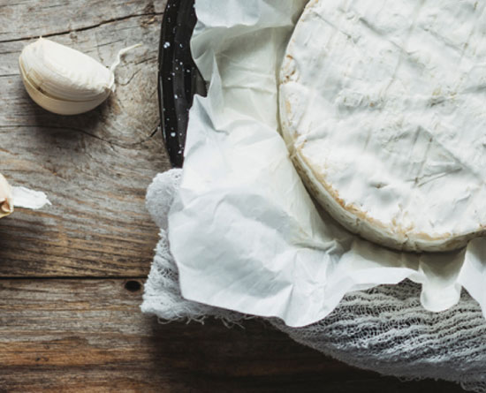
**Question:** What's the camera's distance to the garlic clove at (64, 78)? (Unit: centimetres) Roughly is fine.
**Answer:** Approximately 34 cm.

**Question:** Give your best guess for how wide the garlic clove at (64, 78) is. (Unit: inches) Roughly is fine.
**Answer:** Approximately 1 in.

